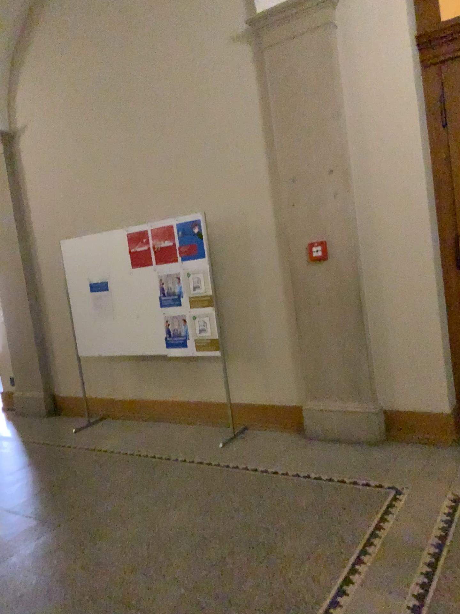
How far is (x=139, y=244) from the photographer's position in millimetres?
4613

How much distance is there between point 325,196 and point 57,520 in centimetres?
288

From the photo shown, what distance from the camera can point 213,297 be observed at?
4.41 metres

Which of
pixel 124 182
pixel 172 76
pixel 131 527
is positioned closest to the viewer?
pixel 131 527

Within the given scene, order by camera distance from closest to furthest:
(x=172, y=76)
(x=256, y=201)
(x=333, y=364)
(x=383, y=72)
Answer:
1. (x=383, y=72)
2. (x=333, y=364)
3. (x=256, y=201)
4. (x=172, y=76)

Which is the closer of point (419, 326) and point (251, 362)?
point (419, 326)

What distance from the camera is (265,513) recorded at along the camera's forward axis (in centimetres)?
297

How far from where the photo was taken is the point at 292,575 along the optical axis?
7.77 ft

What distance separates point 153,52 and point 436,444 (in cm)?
404

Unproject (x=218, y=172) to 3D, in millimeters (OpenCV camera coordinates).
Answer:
(-94, -1100, 4387)

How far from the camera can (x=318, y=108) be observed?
12.1 ft

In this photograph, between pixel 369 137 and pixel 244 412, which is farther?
pixel 244 412

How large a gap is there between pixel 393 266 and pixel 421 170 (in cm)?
69

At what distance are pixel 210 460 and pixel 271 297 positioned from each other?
54.8 inches

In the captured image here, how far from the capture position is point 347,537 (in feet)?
8.58

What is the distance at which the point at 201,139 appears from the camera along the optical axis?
4.44 m

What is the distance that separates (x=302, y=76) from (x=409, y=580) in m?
3.23

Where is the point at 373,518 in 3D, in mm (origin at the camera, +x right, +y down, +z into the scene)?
(786, 1181, 2758)

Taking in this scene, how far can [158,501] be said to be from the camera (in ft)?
10.9

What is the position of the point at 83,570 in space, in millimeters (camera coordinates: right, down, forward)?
(-749, 1396, 2625)

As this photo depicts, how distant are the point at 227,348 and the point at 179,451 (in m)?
0.99

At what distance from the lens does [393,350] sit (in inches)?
148
